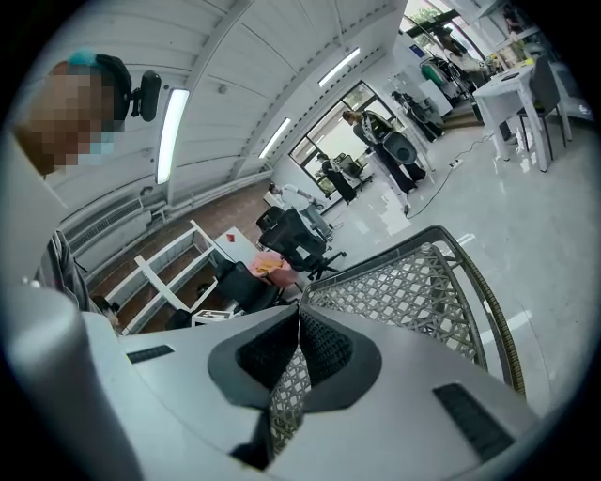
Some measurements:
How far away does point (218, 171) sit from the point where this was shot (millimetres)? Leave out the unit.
2927
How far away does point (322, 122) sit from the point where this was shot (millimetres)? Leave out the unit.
3799
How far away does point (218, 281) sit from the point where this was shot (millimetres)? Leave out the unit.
1769
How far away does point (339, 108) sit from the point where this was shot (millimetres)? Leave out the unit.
3428
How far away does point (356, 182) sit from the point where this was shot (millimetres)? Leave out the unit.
3873
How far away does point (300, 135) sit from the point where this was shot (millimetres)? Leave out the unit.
4053
